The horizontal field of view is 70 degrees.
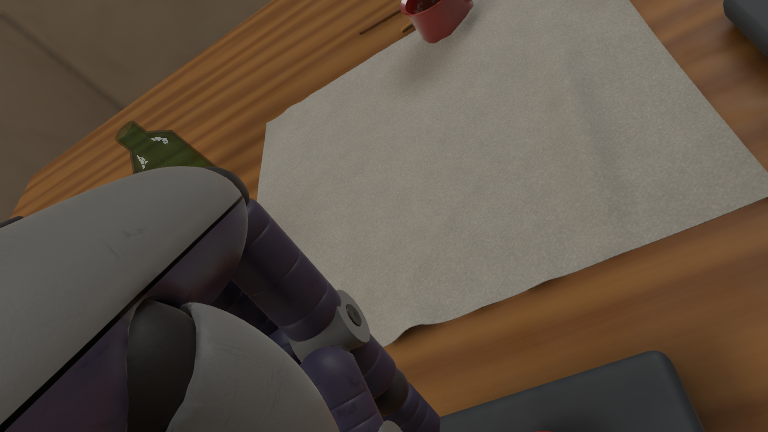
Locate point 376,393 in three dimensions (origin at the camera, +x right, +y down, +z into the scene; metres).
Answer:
(-0.002, 0.051, 0.158)

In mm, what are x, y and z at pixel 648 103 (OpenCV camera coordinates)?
(196, -83, 405)

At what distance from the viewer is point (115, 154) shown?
1031mm

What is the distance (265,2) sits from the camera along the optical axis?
3230 mm

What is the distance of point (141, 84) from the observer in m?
3.578

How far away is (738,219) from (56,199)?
1.147 meters

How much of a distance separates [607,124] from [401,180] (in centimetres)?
18.7

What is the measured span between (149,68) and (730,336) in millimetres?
3760

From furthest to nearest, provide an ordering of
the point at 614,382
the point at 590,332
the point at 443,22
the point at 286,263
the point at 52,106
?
the point at 52,106 > the point at 443,22 > the point at 590,332 > the point at 614,382 > the point at 286,263

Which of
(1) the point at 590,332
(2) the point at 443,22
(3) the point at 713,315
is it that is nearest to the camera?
(3) the point at 713,315

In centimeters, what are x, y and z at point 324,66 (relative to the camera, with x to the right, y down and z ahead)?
(-8.1, -20.3, 74.2)

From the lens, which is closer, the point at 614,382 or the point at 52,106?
the point at 614,382

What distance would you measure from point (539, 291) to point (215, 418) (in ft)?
1.056

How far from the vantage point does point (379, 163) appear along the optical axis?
0.550 m

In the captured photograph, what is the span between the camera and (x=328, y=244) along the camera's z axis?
523mm

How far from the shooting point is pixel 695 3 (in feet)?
1.423

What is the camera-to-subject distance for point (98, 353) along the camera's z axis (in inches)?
2.61

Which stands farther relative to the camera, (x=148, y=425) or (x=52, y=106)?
(x=52, y=106)

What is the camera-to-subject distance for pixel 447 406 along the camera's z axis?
361 mm

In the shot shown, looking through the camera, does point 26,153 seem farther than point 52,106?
No

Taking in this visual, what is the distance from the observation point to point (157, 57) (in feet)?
11.299

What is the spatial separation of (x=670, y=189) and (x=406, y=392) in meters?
0.273

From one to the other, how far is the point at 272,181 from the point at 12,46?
334.0 cm
